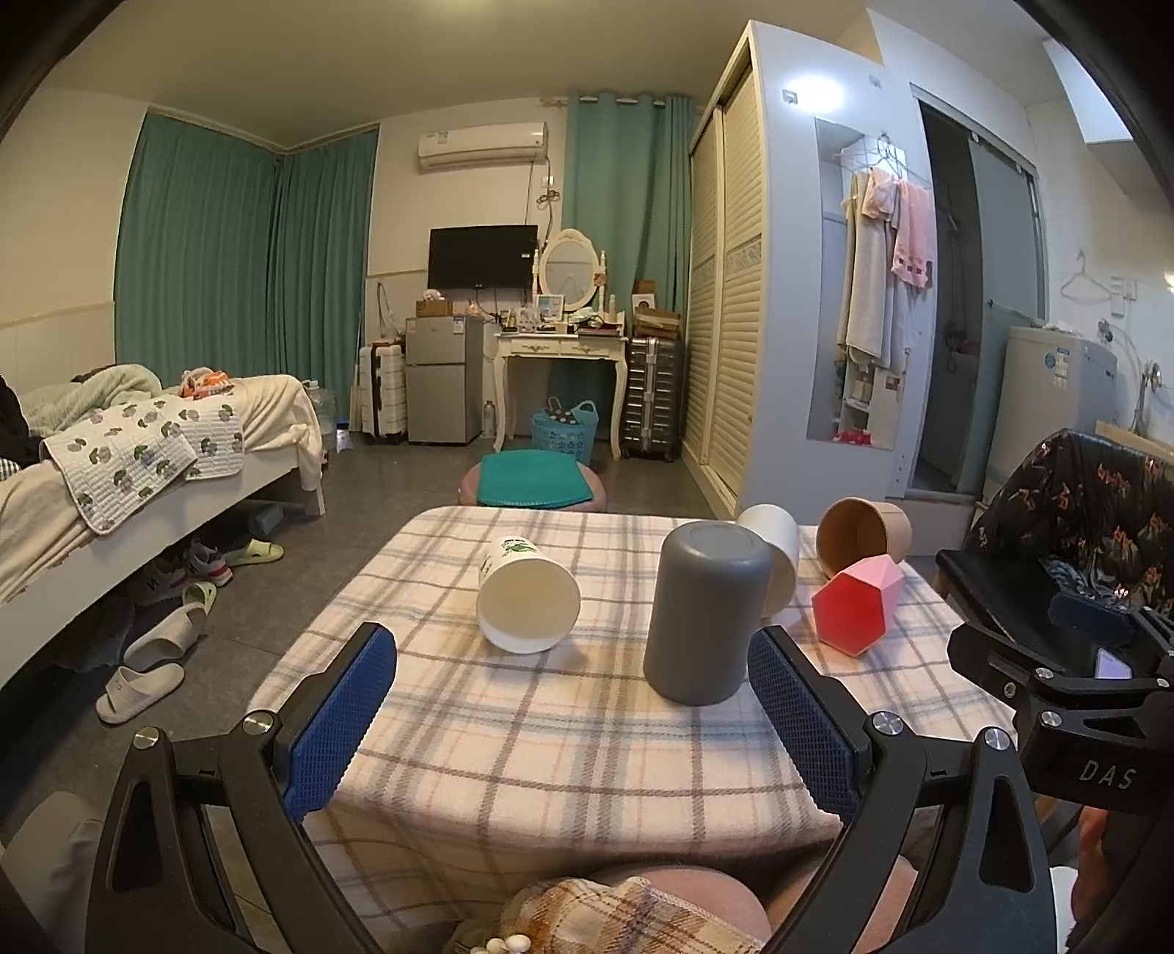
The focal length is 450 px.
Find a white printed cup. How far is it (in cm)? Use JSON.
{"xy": [527, 604], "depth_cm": 29.3}
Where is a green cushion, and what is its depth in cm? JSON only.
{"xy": [534, 481], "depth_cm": 76.6}
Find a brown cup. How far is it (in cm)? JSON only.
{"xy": [864, 533], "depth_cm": 40.8}
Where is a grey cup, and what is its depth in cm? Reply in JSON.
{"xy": [706, 615], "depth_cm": 23.4}
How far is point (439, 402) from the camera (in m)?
2.676
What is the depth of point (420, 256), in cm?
269.6
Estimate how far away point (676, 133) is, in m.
2.192
